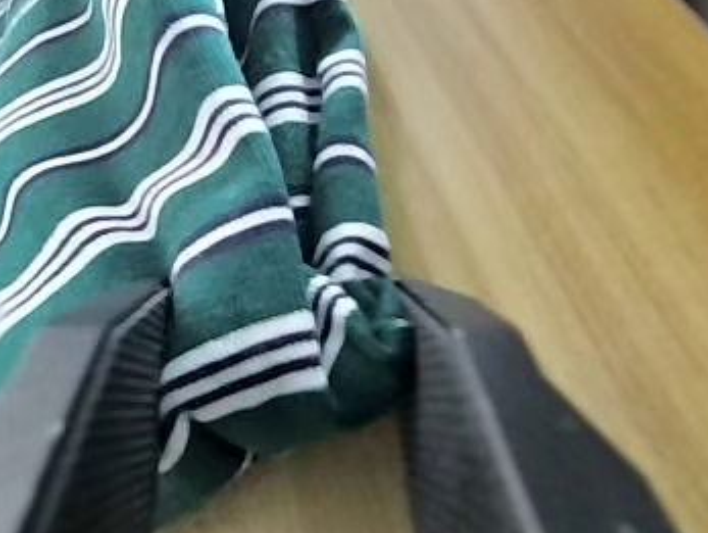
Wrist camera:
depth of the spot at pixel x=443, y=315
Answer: It's roughly 0.079 meters from the lens.
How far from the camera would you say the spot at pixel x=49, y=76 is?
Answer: 0.121 meters or so.
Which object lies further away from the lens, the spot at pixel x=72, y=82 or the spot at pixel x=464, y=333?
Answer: The spot at pixel x=72, y=82 is farther.
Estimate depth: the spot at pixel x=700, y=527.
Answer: Its depth is about 0.077 meters.
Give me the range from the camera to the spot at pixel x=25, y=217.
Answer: Looks like 0.116 meters.
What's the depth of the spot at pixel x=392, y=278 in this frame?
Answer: Its depth is about 0.101 meters.
